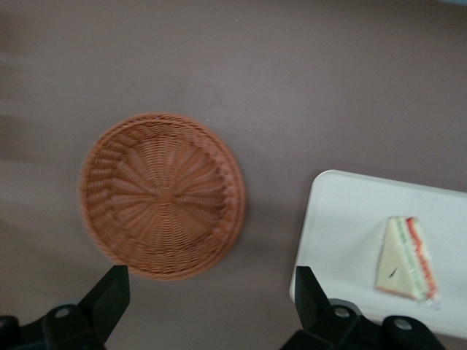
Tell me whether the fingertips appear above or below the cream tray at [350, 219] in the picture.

below

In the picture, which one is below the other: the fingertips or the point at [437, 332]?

the point at [437, 332]

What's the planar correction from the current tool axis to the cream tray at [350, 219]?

227 millimeters to the right, then 81 millimeters down

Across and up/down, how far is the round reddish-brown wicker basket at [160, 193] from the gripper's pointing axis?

126 millimeters to the left, then 36 millimeters down

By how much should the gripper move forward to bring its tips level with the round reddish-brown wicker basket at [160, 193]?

367 millimeters

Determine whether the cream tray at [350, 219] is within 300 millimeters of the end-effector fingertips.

no

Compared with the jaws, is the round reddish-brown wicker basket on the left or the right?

left

